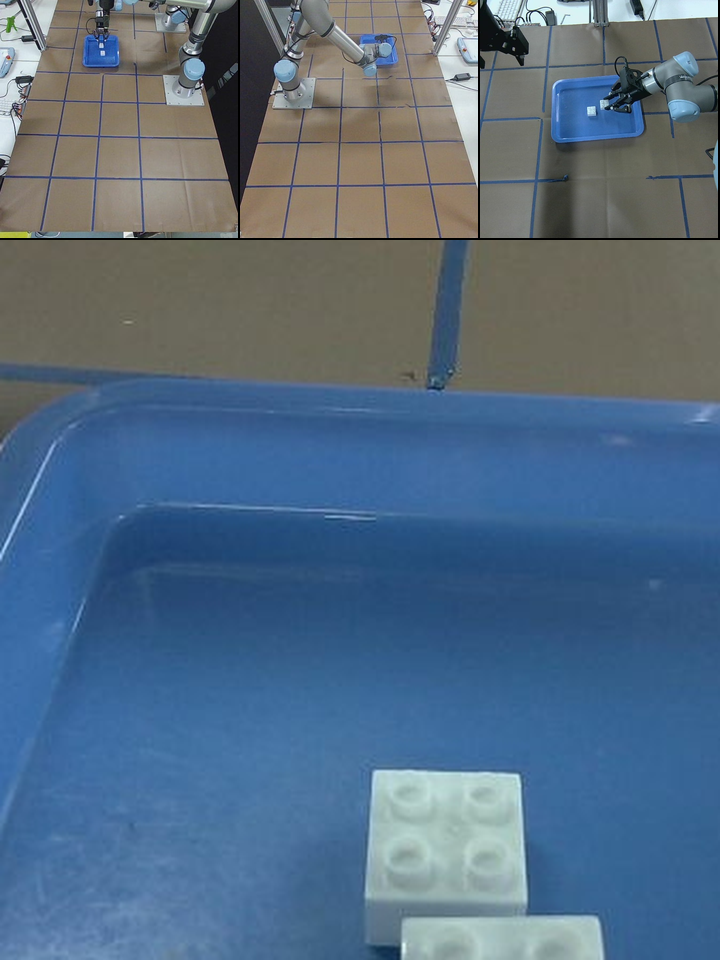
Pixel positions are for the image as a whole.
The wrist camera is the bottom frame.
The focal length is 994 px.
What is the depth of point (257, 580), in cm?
28.2
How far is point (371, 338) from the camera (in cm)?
37.5
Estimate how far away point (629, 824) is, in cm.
23.2
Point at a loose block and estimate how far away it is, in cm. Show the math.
Pixel: (445, 852)
Opposite edges: (368, 858), (524, 858)
Span in the image = 524 - 368 = 156 px
Real span ≈ 3.1 cm
Depth = focal length * real span / span in the image = 994 * 3.1 / 156 = 19.8 cm
